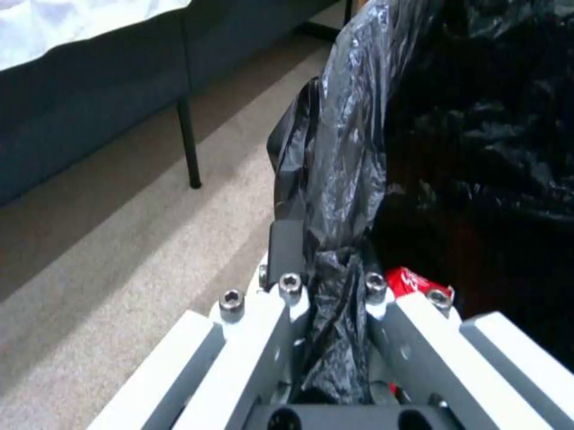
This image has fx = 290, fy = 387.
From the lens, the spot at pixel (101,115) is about 0.44 m away.
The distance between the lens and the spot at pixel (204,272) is 0.56 m.
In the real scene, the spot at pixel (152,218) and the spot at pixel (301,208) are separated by 0.58 m, point to point.
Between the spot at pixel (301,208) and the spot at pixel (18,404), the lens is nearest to the spot at pixel (301,208).
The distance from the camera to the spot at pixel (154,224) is 0.62 m.
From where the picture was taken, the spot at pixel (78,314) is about 0.49 m away.
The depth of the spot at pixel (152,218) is 0.63 m.
